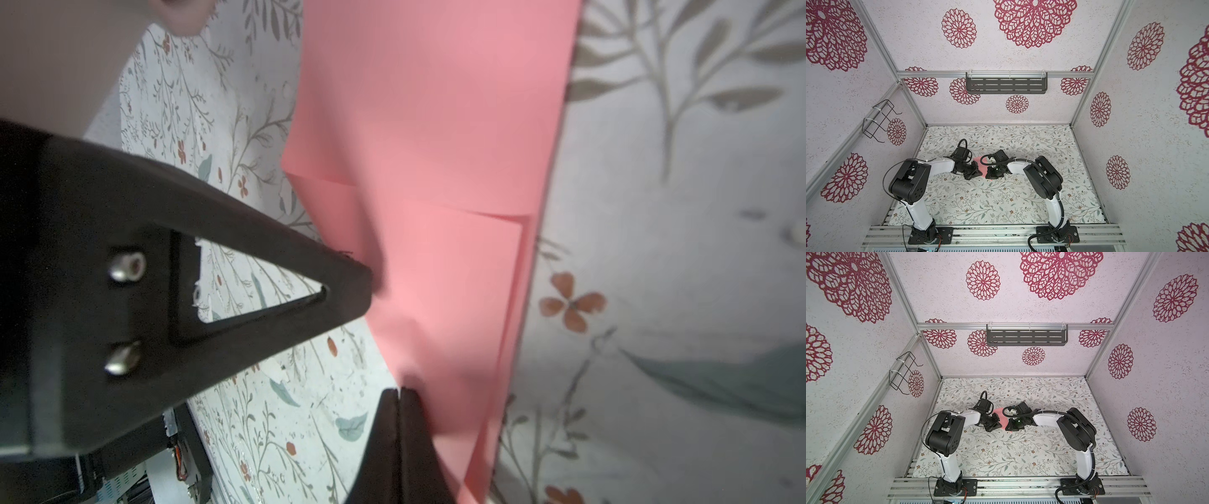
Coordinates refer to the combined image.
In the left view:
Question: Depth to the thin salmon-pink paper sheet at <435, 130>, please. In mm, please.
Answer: 77 mm or so.

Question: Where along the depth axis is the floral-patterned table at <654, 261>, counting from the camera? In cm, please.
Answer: Maybe 5.4 cm.

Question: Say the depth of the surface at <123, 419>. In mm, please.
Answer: Roughly 65 mm from the viewpoint.

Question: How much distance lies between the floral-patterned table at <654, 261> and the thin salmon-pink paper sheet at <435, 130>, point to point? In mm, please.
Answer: Around 56 mm.

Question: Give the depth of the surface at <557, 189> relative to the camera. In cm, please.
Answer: Roughly 6.3 cm from the viewpoint.

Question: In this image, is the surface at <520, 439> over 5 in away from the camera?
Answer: No

